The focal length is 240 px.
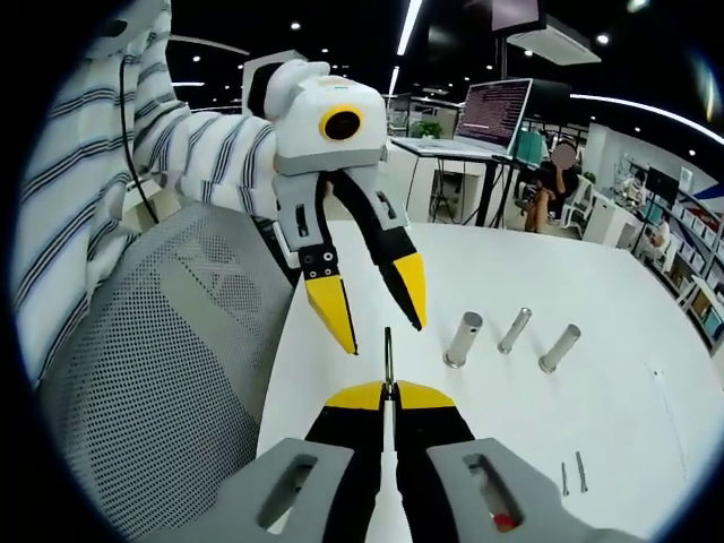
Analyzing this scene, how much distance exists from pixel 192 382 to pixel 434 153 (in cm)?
57.6

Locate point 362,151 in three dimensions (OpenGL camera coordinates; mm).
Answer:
(-10, 89, -153)

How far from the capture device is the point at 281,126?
12.6 centimetres

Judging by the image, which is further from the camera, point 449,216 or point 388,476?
point 449,216

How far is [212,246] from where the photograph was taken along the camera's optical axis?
0.209 meters

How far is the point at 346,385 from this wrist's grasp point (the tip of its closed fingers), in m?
0.104

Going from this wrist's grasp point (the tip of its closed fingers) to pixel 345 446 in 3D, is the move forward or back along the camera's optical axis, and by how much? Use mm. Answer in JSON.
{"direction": "back", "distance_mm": 68}

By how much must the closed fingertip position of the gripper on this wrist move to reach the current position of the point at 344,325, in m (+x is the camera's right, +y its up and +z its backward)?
(-0.022, 0.035, -0.006)

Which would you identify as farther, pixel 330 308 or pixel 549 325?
pixel 549 325

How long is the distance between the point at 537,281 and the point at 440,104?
5519 millimetres

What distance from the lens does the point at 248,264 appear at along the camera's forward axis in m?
0.257

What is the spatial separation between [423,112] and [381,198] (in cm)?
558.3

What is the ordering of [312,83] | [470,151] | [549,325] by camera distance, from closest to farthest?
[312,83] < [549,325] < [470,151]

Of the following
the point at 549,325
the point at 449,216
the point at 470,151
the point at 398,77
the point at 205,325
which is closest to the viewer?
the point at 205,325

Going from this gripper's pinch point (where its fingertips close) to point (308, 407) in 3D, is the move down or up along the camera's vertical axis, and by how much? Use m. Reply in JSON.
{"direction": "down", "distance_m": 0.058}

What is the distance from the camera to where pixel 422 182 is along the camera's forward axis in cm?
182.8

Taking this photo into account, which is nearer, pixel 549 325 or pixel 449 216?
pixel 549 325

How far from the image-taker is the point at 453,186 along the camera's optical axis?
7.510 feet

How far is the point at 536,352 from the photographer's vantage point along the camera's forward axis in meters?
0.244

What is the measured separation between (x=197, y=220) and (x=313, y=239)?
16.3 cm

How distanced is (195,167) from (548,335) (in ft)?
1.591

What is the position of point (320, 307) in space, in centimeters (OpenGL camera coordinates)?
(-3.2, -1.7, -13.1)

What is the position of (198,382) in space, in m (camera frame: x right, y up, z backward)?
(-0.159, -0.094, -0.153)

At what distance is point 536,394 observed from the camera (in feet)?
0.644

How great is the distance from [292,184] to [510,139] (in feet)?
1.882

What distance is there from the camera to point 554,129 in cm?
344.3

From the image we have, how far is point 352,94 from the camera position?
11.1cm
